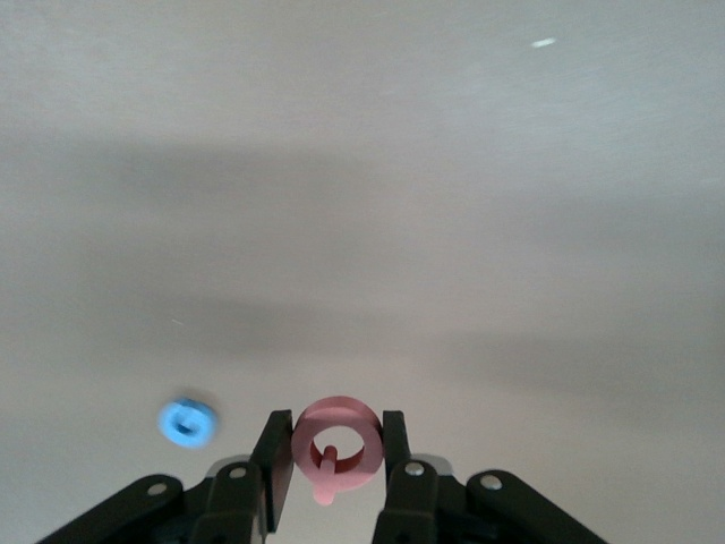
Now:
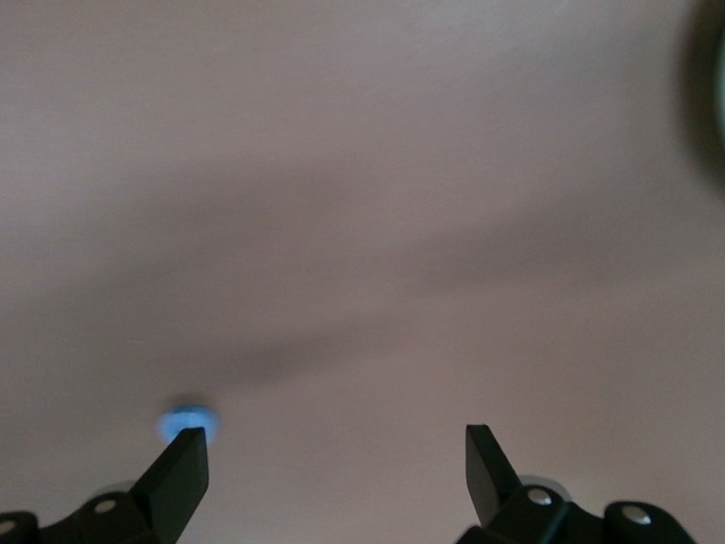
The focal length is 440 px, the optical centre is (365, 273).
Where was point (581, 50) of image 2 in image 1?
[706, 226]
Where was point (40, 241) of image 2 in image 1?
[126, 191]
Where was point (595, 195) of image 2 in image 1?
[660, 359]
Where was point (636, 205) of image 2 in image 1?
[693, 384]
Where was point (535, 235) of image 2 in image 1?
[590, 373]
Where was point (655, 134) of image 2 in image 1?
out of view
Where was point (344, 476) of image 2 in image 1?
[307, 526]
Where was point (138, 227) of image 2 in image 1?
[226, 216]
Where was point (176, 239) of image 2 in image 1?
[256, 242]
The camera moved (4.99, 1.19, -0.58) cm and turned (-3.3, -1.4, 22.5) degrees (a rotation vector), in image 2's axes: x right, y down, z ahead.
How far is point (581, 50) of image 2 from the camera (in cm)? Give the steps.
Same point in image 1: (706, 226)
Lens distortion: small
With the camera's turn undone = (706, 226) rotated by (3.3, 1.4, -22.5) degrees = (678, 66)
Disparity in x = 678 - 581 = 97 px
Pixels from centre = 678 - 365 = 313 px
Depth = (focal length * move right - pixels from centre * move ahead) / disparity = (440 * 4.99 - 313 * (-0.58)) / 97 = (2195.6 - (-181.54)) / 97 = 2377.14 / 97 = 24.5 cm
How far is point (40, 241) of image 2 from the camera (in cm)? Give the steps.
Same point in image 1: (126, 191)
Lens distortion: small
With the camera's turn undone = (126, 191) rotated by (3.3, 1.4, -22.5) degrees = (120, 262)
Disparity in x = 120 - 40 = 80 px
Pixels from centre = 120 - 365 = -245 px
Depth = (focal length * move right - pixels from centre * move ahead) / disparity = (440 * 4.99 - (-245) * (-0.58)) / 80 = (2195.6 - 142.1) / 80 = 2053.5 / 80 = 25.7 cm
